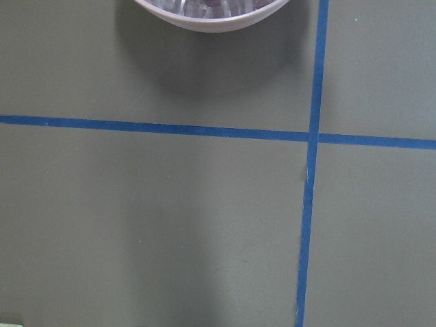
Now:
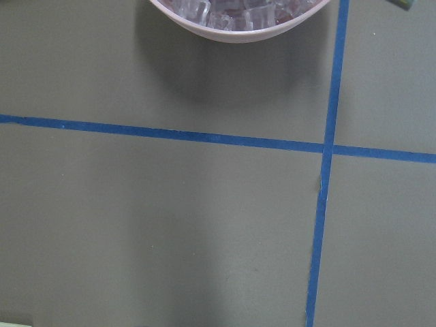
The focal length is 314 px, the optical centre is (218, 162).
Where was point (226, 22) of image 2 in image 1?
[204, 11]
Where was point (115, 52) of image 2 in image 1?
[96, 47]
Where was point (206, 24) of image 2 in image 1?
[184, 14]
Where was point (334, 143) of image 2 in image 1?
[319, 131]
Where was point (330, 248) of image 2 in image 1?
[319, 237]
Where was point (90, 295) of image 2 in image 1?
[80, 292]
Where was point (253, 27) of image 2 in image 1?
[231, 15]
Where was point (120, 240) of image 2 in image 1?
[107, 236]
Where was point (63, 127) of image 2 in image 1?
[46, 124]
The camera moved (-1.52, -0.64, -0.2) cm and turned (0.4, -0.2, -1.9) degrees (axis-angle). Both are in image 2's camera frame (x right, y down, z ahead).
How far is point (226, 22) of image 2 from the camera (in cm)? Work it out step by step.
Same point in image 1: (204, 11)
Lens distortion: small
Without the rotation = (204, 11) rotated by (-0.4, 0.2, 1.9) degrees = (210, 13)
Shift in x = 210 - 226 = -16 px
Pixels from centre = 210 - 218 = -8 px
Depth = (focal length * move right - pixels from centre * move ahead) / shift = (314 * (-1.52) - (-8) * (-0.2)) / (-16) = (-477.28 - 1.6) / (-16) = -478.88 / (-16) = 29.9 cm
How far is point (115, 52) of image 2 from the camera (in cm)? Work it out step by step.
Same point in image 1: (96, 47)
Lens distortion: small
Without the rotation = (96, 47) rotated by (-0.4, 0.2, 1.9) degrees = (101, 46)
Shift in x = 101 - 115 = -14 px
Pixels from centre = 101 - 218 = -117 px
Depth = (focal length * move right - pixels from centre * move ahead) / shift = (314 * (-1.52) - (-117) * (-0.2)) / (-14) = (-477.28 - 23.4) / (-14) = -500.68 / (-14) = 35.8 cm
